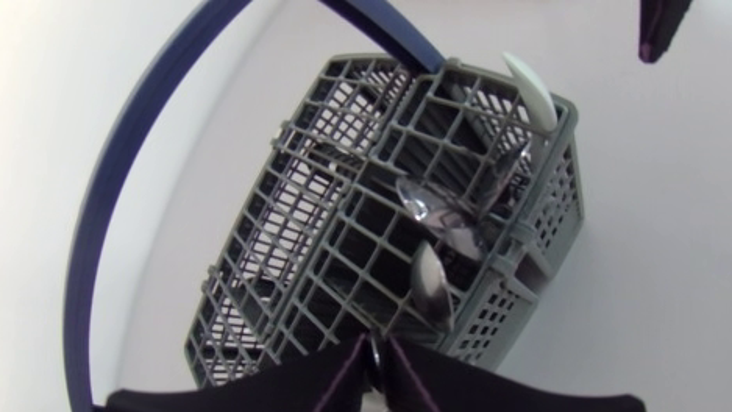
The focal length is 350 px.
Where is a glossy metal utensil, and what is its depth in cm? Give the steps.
Position in the image: (428, 289)
Endpoints: (431, 245), (431, 323)
Size in pixels = 323 - 245 = 78 px
True size ≈ 2.6 cm
Distance = focal length × true size / size in pixels = 350 × 2.6 / 78 = 11.7 cm
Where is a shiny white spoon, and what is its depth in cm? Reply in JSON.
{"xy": [531, 86], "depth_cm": 9.1}
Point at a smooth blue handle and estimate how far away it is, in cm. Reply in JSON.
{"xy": [89, 234], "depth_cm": 7.9}
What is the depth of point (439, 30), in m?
0.30
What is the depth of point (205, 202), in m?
0.49
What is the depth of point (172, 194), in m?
0.59
